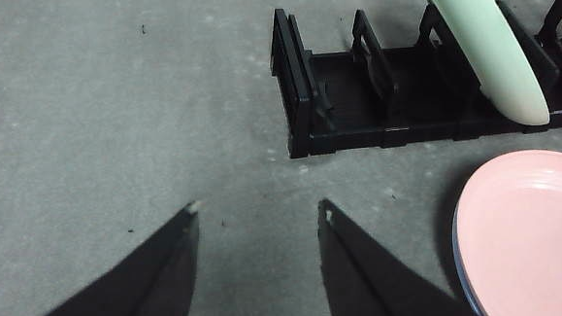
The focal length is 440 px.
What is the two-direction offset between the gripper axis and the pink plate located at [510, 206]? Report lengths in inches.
8.1 inches to the right, 5.2 inches down
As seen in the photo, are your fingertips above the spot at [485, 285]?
yes
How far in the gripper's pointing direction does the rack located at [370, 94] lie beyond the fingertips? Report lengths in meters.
around 0.313 meters
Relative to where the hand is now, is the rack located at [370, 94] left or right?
right
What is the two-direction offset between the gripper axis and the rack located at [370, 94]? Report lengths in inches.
4.3 inches to the right, 2.7 inches down
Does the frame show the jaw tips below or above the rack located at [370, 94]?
below
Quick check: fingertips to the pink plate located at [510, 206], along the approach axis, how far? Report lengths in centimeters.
around 20.9 centimeters
